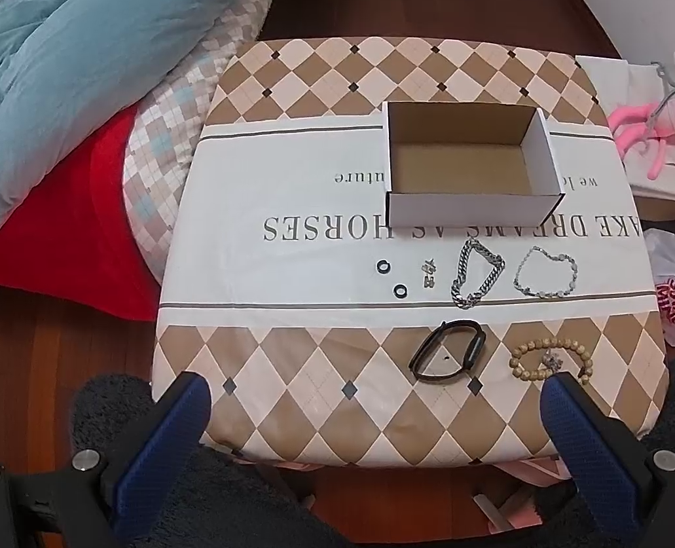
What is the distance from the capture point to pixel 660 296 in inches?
25.40

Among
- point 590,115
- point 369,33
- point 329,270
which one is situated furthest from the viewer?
point 369,33

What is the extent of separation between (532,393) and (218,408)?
31.3cm

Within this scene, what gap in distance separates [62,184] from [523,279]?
22.86 inches

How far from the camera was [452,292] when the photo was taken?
39.2 centimetres

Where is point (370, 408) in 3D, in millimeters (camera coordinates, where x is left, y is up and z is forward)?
(-29, -127, 365)

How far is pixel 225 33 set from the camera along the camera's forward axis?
1.902ft

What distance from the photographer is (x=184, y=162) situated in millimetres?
493

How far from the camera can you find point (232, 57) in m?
0.576

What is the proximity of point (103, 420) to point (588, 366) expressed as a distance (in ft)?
1.632

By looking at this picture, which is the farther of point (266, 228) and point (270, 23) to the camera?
point (270, 23)

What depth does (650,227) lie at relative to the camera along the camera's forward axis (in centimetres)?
81.1

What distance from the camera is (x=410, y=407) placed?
14.20 inches

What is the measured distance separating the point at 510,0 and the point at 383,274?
4.905 feet

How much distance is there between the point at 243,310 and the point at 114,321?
0.677 metres

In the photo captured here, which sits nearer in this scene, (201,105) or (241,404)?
(241,404)

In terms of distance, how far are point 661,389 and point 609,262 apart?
164 millimetres

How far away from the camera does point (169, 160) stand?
47.9cm

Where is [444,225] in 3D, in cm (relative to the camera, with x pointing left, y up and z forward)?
(-11.4, 5.2, 41.7)

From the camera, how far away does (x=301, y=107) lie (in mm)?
499

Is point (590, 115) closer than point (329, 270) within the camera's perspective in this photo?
No

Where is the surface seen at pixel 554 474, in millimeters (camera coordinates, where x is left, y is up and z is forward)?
(-269, -260, 412)

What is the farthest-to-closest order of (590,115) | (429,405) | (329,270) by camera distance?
(590,115)
(329,270)
(429,405)
